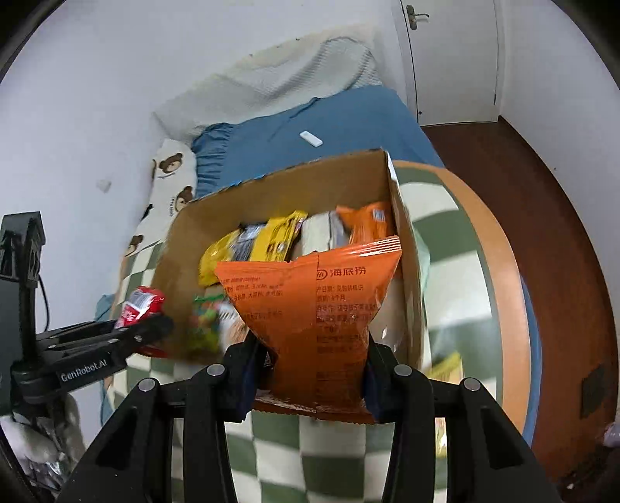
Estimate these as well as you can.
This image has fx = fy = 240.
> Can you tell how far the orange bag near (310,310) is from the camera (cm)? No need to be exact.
9 cm from the camera.
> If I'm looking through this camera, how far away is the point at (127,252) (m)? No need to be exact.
0.89 m.
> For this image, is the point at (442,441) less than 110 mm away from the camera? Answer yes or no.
No.
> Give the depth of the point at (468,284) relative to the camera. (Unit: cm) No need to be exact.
About 21 cm.
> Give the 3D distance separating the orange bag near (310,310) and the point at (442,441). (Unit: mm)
Straight line: 190 mm.
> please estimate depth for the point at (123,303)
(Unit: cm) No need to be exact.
42 cm from the camera.
